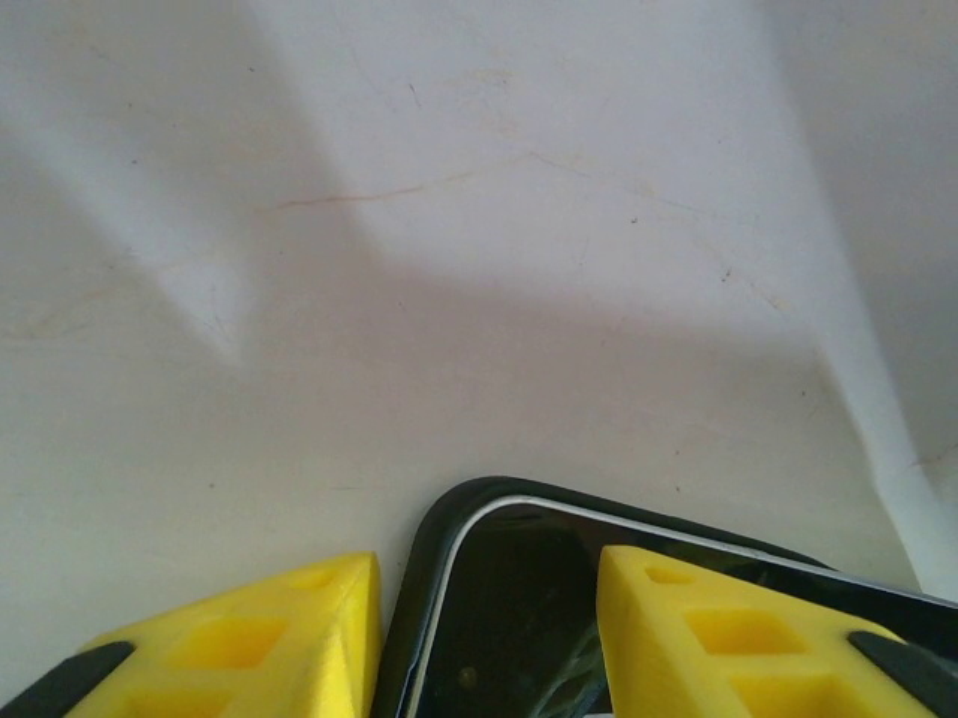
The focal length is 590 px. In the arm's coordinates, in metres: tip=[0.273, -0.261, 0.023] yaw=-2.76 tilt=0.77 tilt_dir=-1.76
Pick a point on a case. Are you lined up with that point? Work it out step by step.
Case: pixel (427, 554)
Spot straight below the gripper: (484, 575)
Error right in the image ~ -0.009 m
Error up in the image ~ 0.004 m
Image right, in the arm's axes = (cos(yaw), sin(yaw)) = (cos(-2.76), sin(-2.76)) = (-0.928, -0.372)
Image up, in the arm's axes = (-sin(yaw), cos(yaw)) = (0.372, -0.928)
Move = error right * image right + error up * image up = -0.009 * (-0.928, -0.372) + 0.004 * (0.372, -0.928) = (0.010, 0.000) m
New position = tip + move = (0.273, -0.261) + (0.010, 0.000) = (0.283, -0.261) m
Length of the move = sqrt(0.010**2 + 0.000**2) = 0.010 m
Lined up (within 0.02 m)? 0.010 < 0.02, so yes
